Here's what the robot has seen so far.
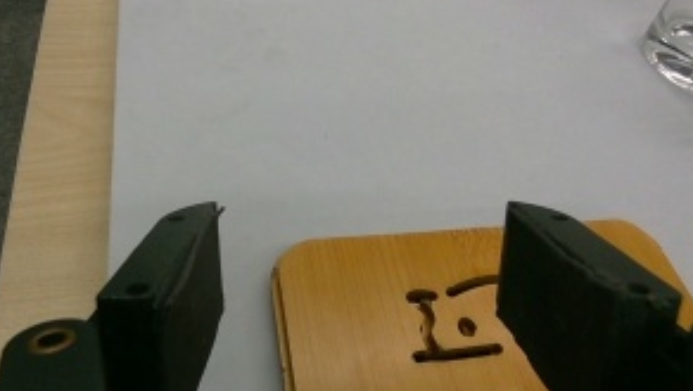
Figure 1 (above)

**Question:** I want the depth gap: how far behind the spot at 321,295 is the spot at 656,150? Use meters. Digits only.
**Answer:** 0.091

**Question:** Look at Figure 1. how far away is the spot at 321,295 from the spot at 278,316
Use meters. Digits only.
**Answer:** 0.015

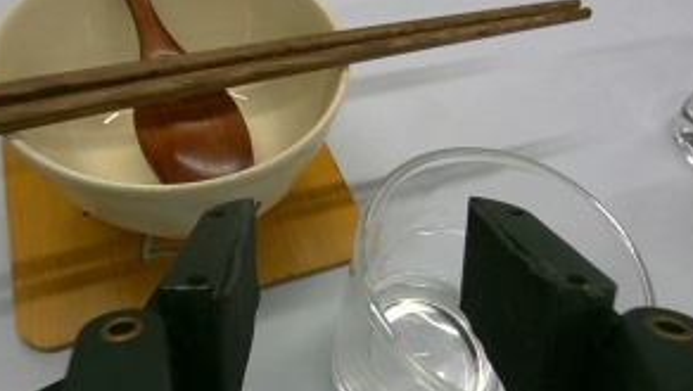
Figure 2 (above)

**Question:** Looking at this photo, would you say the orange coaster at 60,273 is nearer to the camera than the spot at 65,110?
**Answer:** No

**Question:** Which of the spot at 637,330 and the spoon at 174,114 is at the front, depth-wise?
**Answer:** spot at 637,330

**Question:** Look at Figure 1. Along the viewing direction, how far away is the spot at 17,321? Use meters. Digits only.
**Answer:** 0.166

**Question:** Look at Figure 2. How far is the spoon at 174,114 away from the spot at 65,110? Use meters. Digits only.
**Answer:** 0.054

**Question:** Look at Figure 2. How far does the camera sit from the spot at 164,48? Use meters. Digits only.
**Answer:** 0.197

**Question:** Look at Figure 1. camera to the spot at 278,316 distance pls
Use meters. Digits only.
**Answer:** 0.154

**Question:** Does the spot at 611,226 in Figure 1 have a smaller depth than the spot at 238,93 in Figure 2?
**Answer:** Yes

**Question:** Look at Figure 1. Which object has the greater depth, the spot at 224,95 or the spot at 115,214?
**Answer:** spot at 224,95

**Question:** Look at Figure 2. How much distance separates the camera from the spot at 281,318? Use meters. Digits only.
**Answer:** 0.197

